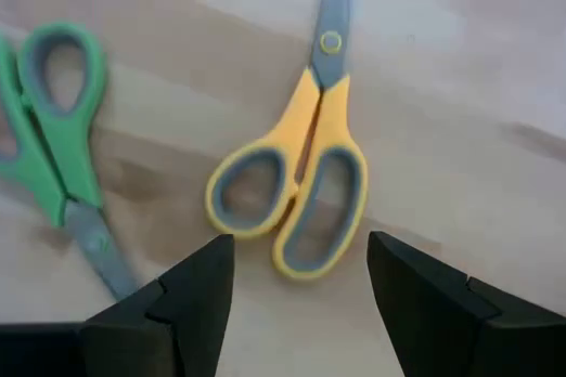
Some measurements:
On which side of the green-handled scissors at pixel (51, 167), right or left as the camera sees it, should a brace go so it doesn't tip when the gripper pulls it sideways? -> right
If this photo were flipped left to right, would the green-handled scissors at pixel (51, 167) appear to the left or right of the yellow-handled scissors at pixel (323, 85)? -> right
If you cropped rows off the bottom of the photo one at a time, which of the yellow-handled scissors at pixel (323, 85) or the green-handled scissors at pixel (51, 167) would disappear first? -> the green-handled scissors
